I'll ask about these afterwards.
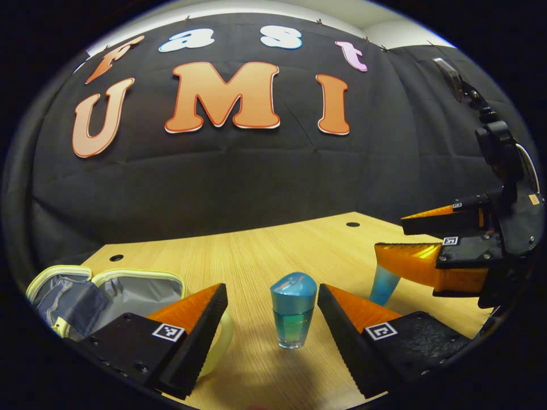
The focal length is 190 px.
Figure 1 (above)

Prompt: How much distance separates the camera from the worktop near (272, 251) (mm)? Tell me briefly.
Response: Looks like 482 mm.

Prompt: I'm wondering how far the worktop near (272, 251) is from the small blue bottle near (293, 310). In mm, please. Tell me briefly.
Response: Around 363 mm.

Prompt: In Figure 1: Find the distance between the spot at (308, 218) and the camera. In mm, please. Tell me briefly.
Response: 713 mm.

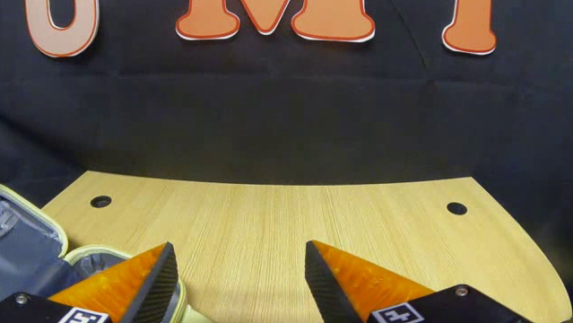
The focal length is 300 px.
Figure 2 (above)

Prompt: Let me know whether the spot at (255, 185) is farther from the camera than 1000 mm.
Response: No.

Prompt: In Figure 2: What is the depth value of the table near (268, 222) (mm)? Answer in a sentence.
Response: I'd say 558 mm.

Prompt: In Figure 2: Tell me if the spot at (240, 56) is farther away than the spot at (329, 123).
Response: No.

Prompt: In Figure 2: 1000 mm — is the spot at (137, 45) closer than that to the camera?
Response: Yes.

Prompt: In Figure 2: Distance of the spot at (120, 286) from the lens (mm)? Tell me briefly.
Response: 98 mm from the camera.

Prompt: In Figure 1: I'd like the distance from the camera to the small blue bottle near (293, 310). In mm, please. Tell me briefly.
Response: About 122 mm from the camera.

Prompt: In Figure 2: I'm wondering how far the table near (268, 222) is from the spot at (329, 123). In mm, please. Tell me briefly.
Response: Around 249 mm.

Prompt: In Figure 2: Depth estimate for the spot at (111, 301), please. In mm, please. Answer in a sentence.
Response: The camera is 86 mm from the spot at (111, 301).

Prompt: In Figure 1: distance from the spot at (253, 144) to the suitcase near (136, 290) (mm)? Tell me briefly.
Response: Approximately 560 mm.

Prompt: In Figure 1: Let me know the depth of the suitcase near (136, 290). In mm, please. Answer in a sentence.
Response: It's about 242 mm away.

